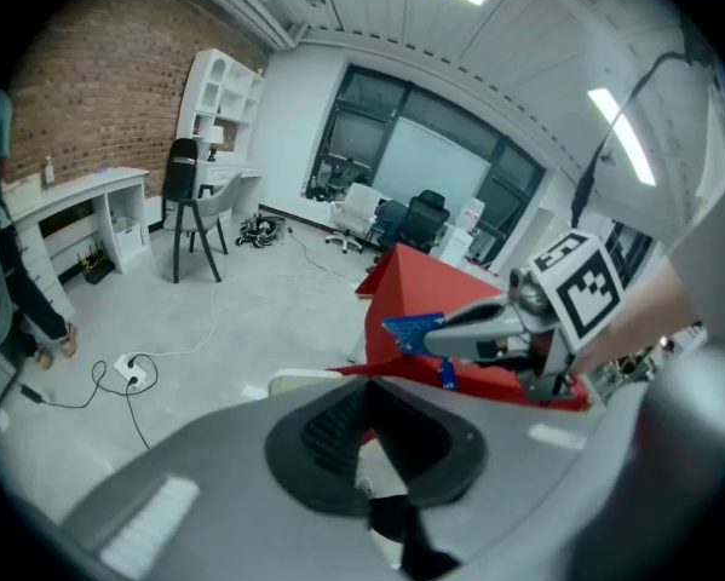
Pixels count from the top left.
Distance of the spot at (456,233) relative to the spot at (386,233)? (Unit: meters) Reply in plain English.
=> Estimated: 1.0 m.
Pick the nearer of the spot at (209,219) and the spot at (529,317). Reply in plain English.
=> The spot at (529,317) is in front.
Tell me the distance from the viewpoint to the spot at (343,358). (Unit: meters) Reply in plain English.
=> Roughly 1.1 m.
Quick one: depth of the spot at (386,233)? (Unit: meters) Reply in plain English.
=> 2.1 m or so.
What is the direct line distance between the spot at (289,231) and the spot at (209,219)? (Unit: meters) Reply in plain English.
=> They're about 1.3 m apart.
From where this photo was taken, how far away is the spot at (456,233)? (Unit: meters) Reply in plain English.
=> Depth: 2.2 m.
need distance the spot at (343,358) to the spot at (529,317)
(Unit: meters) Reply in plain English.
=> It comes to 1.1 m.
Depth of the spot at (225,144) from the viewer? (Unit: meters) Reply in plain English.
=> 1.7 m, roughly.
